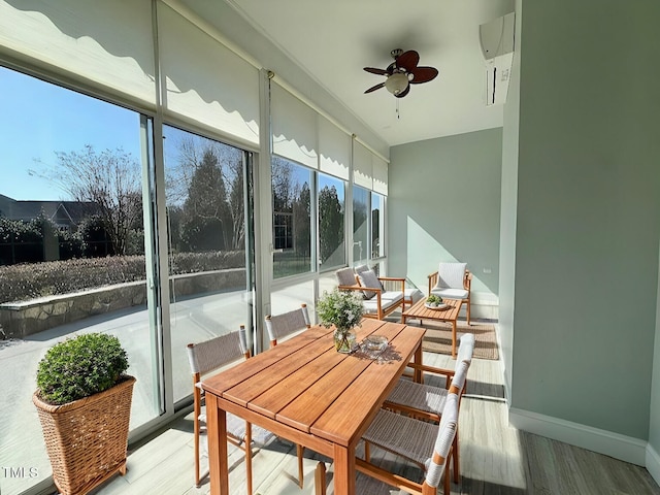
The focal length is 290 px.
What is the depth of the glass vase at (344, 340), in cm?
167.1
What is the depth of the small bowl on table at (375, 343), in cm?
172.9
